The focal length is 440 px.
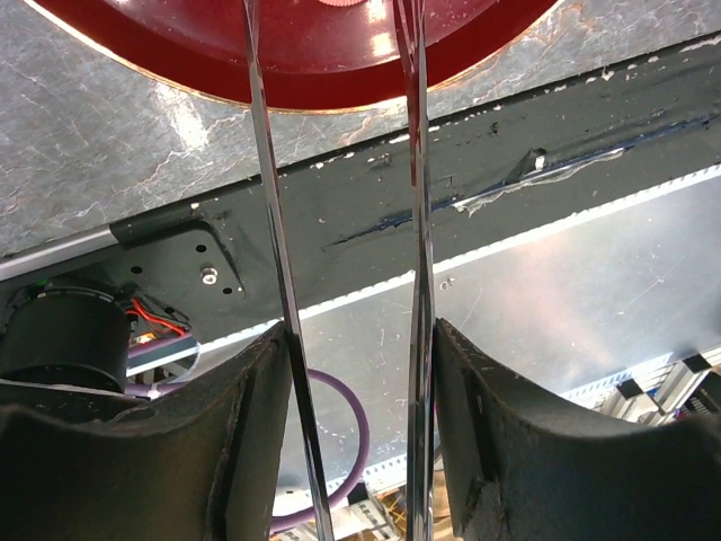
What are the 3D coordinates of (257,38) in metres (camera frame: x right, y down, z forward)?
(-0.049, -0.104, 0.196)

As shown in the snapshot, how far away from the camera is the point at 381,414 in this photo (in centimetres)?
49.3

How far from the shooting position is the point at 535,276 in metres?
0.399

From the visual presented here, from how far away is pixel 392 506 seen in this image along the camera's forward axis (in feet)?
2.284

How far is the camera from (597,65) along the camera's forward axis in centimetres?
26.9

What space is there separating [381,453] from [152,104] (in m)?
0.492

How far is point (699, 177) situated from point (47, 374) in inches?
19.00

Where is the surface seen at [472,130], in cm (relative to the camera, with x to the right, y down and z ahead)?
(6.5, -8.8, 27.4)

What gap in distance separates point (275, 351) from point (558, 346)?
1.525ft

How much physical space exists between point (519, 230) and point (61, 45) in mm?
304

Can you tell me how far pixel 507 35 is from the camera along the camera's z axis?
214 mm

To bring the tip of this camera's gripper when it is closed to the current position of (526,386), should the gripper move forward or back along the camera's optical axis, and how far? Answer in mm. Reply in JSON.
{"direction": "back", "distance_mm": 59}

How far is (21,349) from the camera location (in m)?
0.218

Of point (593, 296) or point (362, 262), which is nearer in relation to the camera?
point (362, 262)

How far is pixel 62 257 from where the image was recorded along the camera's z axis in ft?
0.818

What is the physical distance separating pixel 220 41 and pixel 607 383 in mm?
660

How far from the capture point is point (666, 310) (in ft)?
1.723

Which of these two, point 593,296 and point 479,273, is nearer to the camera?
point 479,273

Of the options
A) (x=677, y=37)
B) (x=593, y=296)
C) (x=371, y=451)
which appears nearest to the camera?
(x=677, y=37)

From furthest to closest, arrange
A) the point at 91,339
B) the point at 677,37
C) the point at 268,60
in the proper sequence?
the point at 677,37 → the point at 91,339 → the point at 268,60

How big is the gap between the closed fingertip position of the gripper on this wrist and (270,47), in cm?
14.4

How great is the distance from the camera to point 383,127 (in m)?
0.257

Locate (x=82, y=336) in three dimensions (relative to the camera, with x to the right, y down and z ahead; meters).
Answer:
(-0.152, 0.034, 0.233)

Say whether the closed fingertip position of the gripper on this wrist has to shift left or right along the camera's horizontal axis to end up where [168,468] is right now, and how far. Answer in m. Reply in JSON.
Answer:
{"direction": "left", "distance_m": 0.022}

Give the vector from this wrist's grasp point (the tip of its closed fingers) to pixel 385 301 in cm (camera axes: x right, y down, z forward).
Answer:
(1.7, 0.5, 21.3)

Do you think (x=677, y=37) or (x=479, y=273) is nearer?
(x=677, y=37)

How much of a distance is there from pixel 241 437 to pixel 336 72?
192mm
